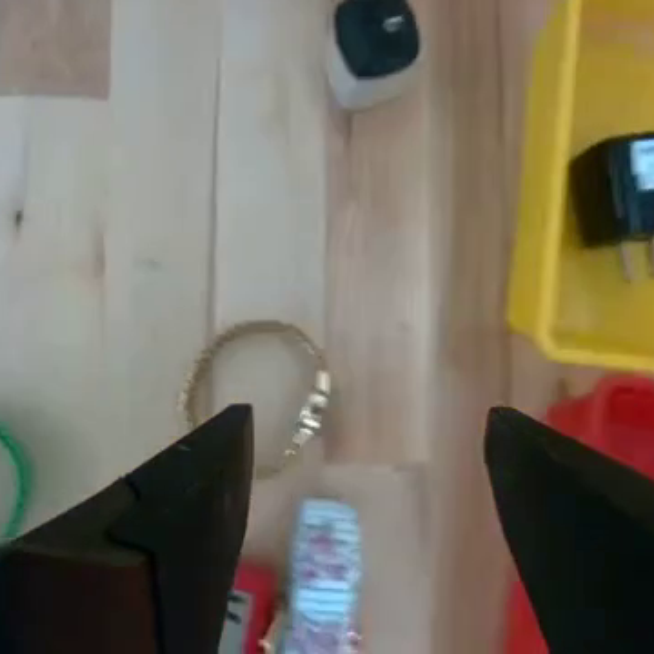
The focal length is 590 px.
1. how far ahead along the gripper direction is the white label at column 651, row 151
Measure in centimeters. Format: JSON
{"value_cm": 13}
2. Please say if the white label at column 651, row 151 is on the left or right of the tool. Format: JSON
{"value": "right"}
